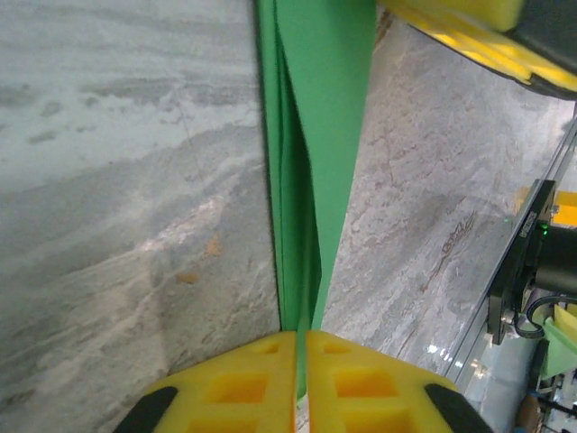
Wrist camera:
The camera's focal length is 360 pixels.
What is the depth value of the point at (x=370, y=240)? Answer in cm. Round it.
12 cm
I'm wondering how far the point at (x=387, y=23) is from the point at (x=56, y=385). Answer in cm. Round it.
12 cm
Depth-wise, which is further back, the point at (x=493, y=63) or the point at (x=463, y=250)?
the point at (x=463, y=250)
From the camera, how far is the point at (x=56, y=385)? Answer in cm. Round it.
6 cm
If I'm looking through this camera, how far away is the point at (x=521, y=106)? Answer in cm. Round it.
25 cm
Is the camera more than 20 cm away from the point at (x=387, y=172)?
no
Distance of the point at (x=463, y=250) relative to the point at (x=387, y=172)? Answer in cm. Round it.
11 cm
